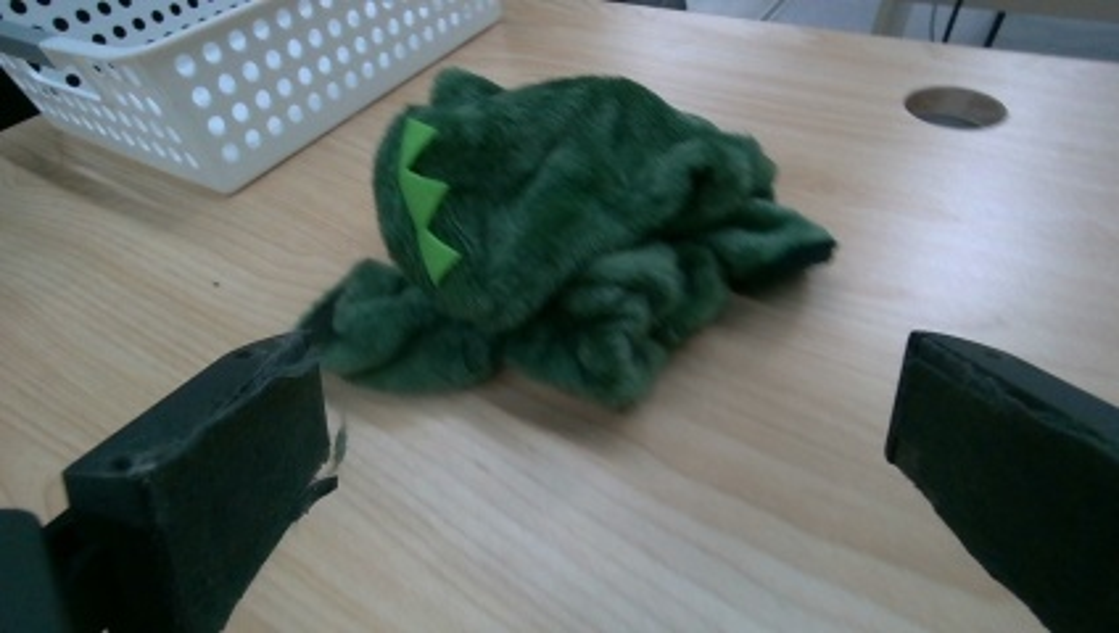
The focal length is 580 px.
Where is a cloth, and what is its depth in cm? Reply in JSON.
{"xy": [581, 214], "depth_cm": 17.9}
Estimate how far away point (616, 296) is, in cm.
18.3
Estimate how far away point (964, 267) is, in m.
0.23
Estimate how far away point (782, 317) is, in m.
0.22
